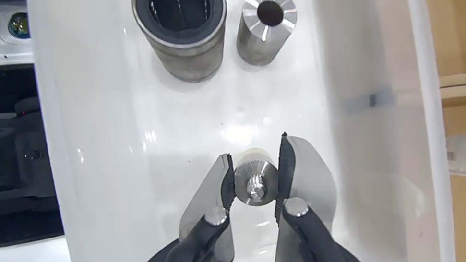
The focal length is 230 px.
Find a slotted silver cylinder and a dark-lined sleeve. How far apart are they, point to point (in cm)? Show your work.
Slotted silver cylinder: pixel (265, 27), depth ≈ 15.3 cm
Dark-lined sleeve: pixel (179, 32), depth ≈ 12.6 cm
Offset across the image ≈ 5.1 cm
Depth offset = 15.3 − 12.6 = 2.7 cm
Total distance = √(offset across the image² + depth offset²) = √(5.1² + 2.7²) = 5.8 cm
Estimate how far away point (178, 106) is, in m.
0.19
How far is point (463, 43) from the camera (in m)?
0.24
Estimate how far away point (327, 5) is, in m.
0.19
